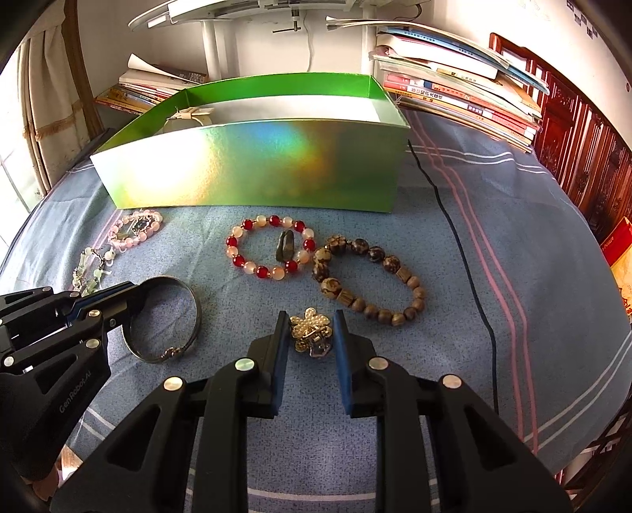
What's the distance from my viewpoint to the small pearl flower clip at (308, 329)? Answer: 114 millimetres.
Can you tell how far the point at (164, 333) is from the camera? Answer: It's 122 millimetres away.
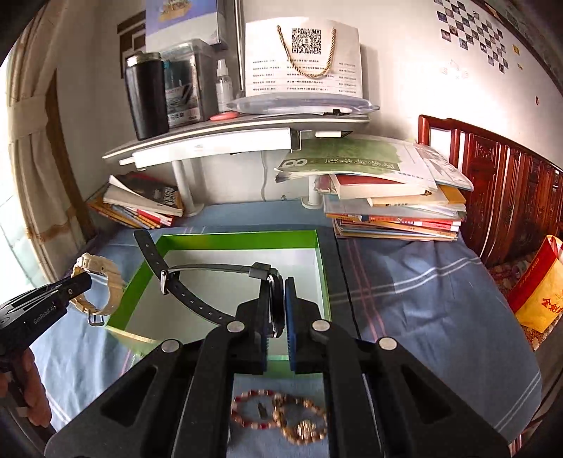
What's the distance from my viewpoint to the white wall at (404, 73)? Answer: 394 millimetres.
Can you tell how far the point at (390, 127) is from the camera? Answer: It's 489 millimetres away.
